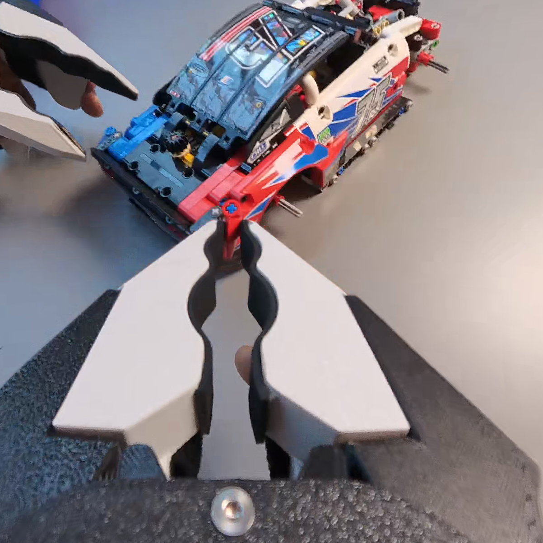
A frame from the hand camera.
Looking at this photo, what's the depth of point 224,269 in cm? A rough figure will do. Tell me briefly.
Answer:
Point 224,269 sits about 22 centimetres away.
Say the depth of point 204,279. Give it in cm. A rough figure will do. Tell me briefly.
Answer:
10 centimetres from the camera.
Give the 3D distance separating point 326,442 and point 224,269. Give it in cm. A rough figure will do. Tell me briefly.
Answer:
Roughly 16 centimetres in a straight line.
Is it more than 15 centimetres from the camera to point 508,104? True or false?
Answer:
true
I want to know how far point 9,404 is from the camera. Give it in cm. A rough figure will do. Tell me briefly.
Answer:
Its depth is about 6 centimetres.
In this image, which is closer: point 129,162 or point 326,442? Tell me briefly.
Answer:
Point 326,442 is closer.
What's the depth to point 296,226 in cm? A rough figure will do. Tell me briefly.
Answer:
I'd say 23 centimetres.
